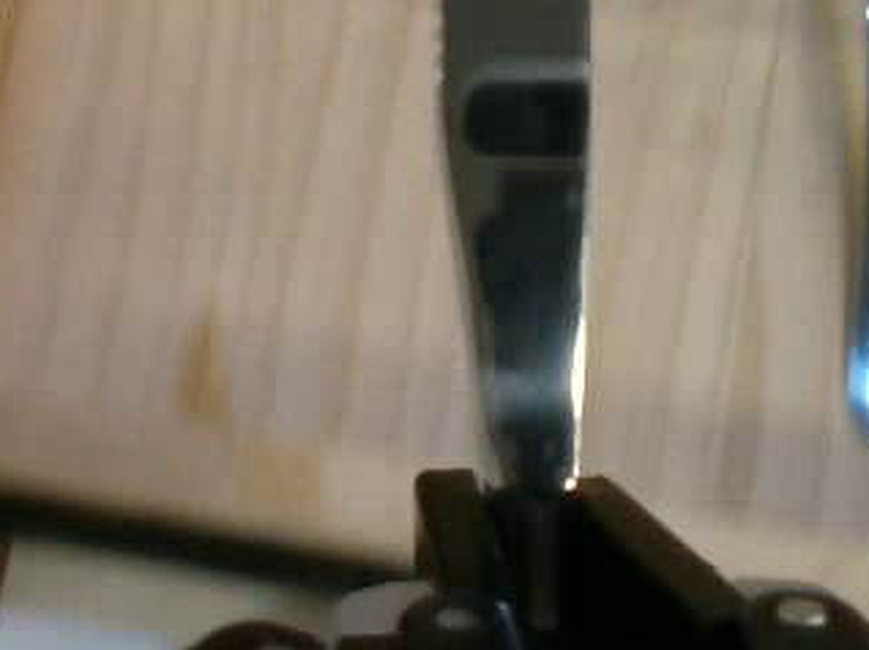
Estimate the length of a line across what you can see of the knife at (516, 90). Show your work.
Real size ≈ 1.5 cm
Opposite edges: (441, 90), (588, 90)
Size in pixels = 588 − 441 = 147 px
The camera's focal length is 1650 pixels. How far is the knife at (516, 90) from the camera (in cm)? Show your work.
Depth = focal length × real size / size in pixels = 1650 × 1.5 / 147 = 16.8 cm
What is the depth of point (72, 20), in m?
0.461
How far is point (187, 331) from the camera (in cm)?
43.7
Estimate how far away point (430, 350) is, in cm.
43.0
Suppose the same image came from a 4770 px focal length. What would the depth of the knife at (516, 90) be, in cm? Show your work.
Depth = focal length × real size / size in pixels = 4770 × 1.5 / 147 = 48.7 cm
